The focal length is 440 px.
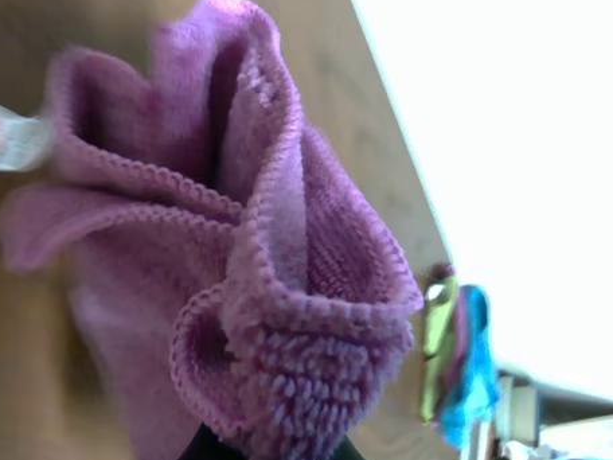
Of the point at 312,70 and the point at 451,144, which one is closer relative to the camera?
the point at 312,70

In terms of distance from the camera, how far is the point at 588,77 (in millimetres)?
482

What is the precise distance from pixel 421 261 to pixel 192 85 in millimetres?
533

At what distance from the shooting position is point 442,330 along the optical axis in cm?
65.4

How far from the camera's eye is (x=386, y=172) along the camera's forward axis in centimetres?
48.9

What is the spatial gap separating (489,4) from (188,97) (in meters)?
0.398

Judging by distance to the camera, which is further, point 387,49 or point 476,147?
point 476,147

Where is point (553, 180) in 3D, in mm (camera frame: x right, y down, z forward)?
(327, -66, 616)

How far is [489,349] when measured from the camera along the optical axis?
656 mm

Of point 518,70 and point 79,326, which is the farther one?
point 518,70

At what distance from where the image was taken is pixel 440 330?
0.651 m

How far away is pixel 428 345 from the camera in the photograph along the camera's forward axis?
0.656 m

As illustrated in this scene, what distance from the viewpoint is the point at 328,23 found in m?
0.355

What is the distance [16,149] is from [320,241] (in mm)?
123

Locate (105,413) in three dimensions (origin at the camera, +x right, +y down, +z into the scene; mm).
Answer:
(-90, 82, 187)

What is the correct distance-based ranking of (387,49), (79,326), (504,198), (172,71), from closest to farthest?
(172,71), (79,326), (387,49), (504,198)

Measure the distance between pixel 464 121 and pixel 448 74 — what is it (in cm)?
7.5

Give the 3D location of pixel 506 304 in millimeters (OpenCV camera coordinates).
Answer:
(402, 152, 930)

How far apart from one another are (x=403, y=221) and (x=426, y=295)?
0.516 ft

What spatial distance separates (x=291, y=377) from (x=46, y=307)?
0.135 meters

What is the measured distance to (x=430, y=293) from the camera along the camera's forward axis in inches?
25.75

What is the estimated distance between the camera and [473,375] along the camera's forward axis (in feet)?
2.020

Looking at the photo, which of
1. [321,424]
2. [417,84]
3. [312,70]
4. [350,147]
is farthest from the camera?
[417,84]
